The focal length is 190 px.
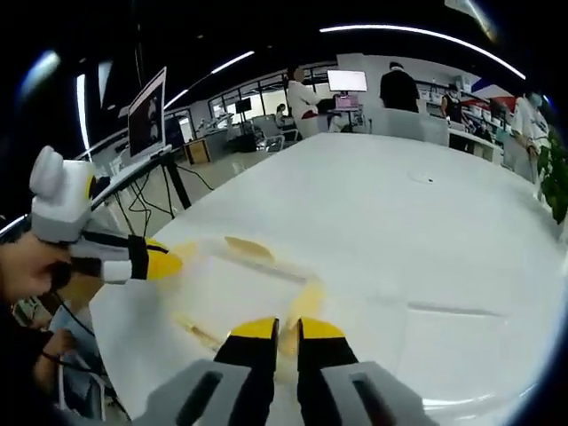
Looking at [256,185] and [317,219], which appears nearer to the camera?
[317,219]

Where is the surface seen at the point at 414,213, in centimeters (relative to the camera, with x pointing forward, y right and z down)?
(24.6, 20.7, -2.1)

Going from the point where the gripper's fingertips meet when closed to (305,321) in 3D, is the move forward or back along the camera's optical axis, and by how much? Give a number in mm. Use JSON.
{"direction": "back", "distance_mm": 28}

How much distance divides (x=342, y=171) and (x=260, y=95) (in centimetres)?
523.0

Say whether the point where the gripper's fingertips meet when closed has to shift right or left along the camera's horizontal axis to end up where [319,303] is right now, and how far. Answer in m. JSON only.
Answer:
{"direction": "right", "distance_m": 0.021}

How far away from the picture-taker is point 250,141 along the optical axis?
3890 mm

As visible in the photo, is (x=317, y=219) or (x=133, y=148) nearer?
(x=317, y=219)

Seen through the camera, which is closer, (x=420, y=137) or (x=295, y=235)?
(x=295, y=235)

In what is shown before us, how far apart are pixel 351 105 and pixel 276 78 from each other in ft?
10.12

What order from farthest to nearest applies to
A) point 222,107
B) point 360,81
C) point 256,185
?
point 222,107 > point 360,81 > point 256,185

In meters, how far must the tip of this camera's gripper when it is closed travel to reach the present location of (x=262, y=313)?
0.05

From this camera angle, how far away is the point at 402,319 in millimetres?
126

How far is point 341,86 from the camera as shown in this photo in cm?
193.3

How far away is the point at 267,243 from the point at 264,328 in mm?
160

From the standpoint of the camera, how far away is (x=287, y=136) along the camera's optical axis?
2594mm

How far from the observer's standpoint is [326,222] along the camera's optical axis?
265mm

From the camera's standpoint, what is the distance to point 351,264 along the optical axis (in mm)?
192

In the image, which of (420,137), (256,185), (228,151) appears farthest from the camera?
(228,151)

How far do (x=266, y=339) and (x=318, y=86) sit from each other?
5.04 m

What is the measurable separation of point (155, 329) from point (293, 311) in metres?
0.16

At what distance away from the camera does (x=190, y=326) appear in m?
0.15

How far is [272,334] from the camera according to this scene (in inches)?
3.39

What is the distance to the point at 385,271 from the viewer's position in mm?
175

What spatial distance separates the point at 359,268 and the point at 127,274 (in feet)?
0.80

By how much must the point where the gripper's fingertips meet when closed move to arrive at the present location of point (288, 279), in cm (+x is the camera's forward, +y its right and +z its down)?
(6.5, -0.7, 0.0)

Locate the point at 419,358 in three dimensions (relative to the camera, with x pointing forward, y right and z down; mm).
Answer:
(92, 108, 105)

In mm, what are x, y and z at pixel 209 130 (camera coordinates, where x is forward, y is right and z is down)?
(4149, -1993, -2513)
